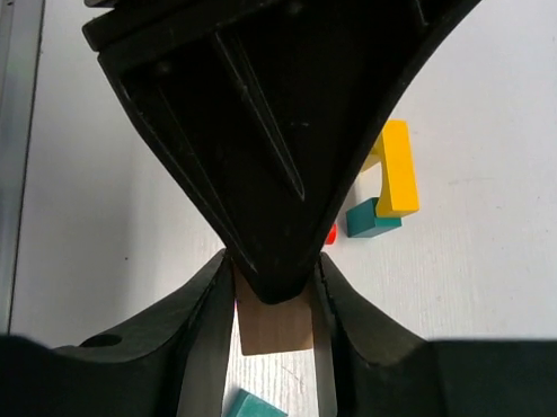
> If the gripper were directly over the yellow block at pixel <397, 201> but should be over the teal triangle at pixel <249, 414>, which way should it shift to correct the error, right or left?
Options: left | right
left
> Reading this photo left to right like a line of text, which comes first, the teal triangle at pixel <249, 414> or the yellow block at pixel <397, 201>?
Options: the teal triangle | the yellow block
the teal triangle
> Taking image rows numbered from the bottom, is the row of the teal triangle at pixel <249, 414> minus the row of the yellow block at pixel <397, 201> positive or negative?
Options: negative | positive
negative
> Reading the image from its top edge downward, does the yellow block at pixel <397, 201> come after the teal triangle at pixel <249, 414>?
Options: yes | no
no
